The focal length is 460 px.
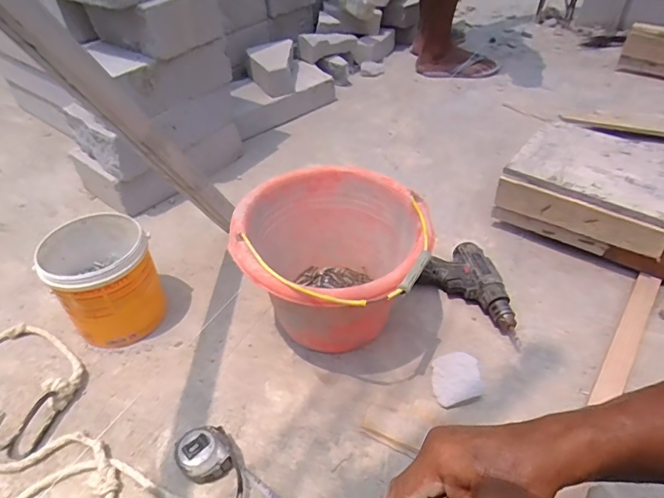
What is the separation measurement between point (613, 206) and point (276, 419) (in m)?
0.644

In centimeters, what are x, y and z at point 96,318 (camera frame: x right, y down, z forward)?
(-35.9, 10.5, 70.2)

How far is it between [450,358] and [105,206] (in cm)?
83.1

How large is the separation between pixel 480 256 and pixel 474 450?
54.5 centimetres

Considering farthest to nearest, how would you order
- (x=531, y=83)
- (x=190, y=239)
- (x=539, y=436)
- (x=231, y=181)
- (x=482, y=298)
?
(x=531, y=83) → (x=231, y=181) → (x=190, y=239) → (x=482, y=298) → (x=539, y=436)

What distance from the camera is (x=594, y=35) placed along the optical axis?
6.202ft

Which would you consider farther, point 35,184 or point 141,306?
point 35,184

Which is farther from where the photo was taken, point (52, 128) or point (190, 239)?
point (52, 128)

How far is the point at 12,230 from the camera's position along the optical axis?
1010 millimetres

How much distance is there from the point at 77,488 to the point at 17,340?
0.304 metres

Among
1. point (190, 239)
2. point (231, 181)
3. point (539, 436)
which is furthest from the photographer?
point (231, 181)

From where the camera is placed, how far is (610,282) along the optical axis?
82.4 centimetres

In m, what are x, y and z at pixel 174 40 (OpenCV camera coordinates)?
(-0.316, -0.418, 0.920)

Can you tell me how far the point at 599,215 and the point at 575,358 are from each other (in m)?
0.252

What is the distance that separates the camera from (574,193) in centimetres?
79.6

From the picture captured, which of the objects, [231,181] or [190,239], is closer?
[190,239]

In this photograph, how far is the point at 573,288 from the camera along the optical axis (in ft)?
2.658

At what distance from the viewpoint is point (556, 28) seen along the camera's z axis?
198.8 centimetres

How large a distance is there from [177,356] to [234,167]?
0.597 meters

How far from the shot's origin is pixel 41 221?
3.394 feet

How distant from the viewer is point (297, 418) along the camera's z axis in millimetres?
651

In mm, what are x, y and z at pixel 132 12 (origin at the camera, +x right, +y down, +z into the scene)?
(-371, -439, 854)

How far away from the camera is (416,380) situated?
689mm
